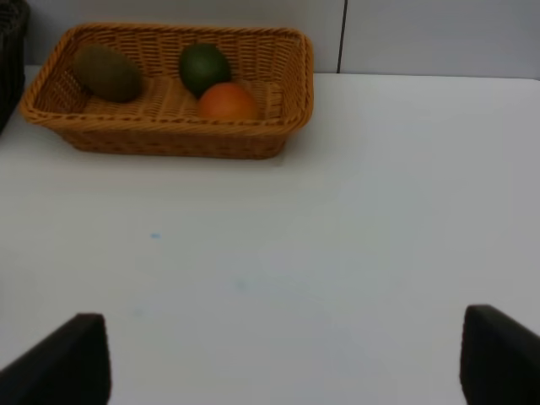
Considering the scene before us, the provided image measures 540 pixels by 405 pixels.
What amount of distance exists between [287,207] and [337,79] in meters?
0.24

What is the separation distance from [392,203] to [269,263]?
144 mm

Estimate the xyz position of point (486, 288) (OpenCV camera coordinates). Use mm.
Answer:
(187, 70, 442)

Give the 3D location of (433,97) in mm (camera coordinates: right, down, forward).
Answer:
(204, -135, 636)

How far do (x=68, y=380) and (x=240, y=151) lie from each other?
0.45 meters

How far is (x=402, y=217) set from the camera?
1.638ft

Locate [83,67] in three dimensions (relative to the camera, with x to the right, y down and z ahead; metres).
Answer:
(-0.210, -0.156, 0.580)

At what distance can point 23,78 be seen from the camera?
2.071 ft

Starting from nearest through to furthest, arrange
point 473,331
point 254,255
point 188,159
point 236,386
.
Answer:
1. point 473,331
2. point 236,386
3. point 254,255
4. point 188,159

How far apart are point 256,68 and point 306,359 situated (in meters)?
0.38

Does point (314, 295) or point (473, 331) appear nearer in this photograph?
point (473, 331)

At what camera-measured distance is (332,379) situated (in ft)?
1.27

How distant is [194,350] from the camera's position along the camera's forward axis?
1.324 ft

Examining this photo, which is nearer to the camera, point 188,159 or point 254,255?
point 254,255

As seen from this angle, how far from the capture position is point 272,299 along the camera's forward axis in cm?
43.6

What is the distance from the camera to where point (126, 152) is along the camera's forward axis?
555 mm

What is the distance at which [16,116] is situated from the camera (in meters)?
0.62

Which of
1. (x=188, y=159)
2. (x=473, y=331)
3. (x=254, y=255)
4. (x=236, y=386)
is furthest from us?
(x=188, y=159)

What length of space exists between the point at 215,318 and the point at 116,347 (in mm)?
80

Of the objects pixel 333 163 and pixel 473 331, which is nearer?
pixel 473 331

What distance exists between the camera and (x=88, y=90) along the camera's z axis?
0.62m

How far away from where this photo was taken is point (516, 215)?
0.50 meters

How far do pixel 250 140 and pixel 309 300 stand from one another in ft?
0.58
